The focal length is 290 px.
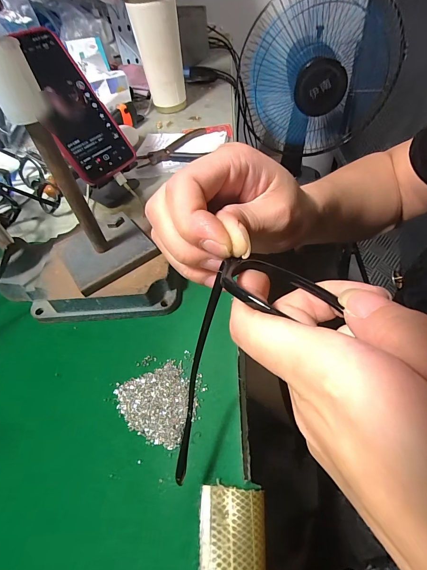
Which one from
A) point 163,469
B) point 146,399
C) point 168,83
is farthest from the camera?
point 168,83

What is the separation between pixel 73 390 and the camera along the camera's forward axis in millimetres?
253

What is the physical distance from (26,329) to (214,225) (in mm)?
257

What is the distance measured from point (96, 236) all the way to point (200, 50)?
692mm

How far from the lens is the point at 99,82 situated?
493 mm

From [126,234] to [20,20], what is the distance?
646mm

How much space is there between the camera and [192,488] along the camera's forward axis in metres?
0.205

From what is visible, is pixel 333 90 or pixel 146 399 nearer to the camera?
pixel 146 399

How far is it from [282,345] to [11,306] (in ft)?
1.039

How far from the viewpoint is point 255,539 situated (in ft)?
0.615

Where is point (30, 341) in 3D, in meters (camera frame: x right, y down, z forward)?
(-0.173, 0.053, 0.283)

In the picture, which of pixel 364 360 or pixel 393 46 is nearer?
pixel 364 360

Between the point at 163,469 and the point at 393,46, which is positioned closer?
the point at 163,469

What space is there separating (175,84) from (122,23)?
212mm

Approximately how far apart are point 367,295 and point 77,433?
23.3cm

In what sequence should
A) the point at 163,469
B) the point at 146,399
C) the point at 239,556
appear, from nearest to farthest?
the point at 239,556 < the point at 163,469 < the point at 146,399

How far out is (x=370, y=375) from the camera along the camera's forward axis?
0.078 metres

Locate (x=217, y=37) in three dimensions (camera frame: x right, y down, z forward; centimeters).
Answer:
(1.0, -70.3, 80.2)

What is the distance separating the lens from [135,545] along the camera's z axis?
193mm

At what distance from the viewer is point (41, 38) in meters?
0.325

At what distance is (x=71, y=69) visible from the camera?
34.6cm

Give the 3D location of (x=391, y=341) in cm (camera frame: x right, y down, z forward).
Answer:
(5.4, 1.7, 8.9)

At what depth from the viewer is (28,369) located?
26.6cm
